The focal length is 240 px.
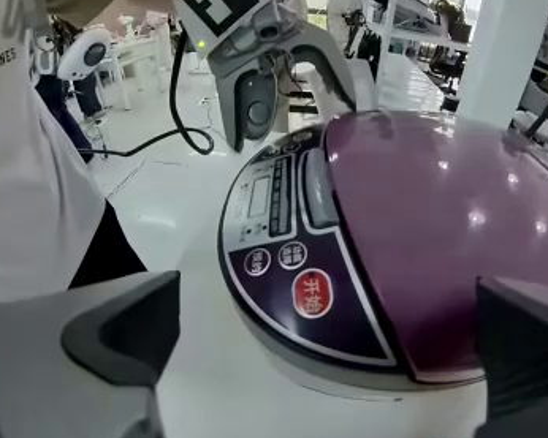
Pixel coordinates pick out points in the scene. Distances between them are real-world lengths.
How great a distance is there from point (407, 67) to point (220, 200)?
205.8 cm

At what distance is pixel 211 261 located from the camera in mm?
379

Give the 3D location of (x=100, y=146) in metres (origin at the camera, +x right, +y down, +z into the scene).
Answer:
(-1.799, -0.641, 2.170)

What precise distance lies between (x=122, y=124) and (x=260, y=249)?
315.6 cm

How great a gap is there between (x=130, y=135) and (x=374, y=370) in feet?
9.485

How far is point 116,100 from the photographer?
295.7 cm

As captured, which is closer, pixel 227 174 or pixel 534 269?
pixel 534 269

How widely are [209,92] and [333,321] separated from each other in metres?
3.470

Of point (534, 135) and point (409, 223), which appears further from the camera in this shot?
point (534, 135)

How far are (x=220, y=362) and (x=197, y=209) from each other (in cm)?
138.6

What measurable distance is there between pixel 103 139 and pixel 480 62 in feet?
10.309

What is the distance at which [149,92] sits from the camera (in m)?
3.131

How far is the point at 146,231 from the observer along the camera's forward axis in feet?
4.814

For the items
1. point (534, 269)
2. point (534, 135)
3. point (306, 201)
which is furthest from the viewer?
point (534, 135)

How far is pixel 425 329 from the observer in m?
0.088

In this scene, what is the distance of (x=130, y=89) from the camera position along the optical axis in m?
3.245

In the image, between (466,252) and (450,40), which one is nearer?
(466,252)

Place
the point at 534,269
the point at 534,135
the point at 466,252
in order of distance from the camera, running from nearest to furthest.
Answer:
the point at 534,269
the point at 466,252
the point at 534,135

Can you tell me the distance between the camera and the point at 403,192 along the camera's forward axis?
0.133 meters

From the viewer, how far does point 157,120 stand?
8.262 feet

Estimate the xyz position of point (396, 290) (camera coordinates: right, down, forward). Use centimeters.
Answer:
(5.4, 3.5, 10.1)

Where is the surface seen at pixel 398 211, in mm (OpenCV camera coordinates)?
(71, -2, 125)

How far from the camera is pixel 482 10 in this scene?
531mm
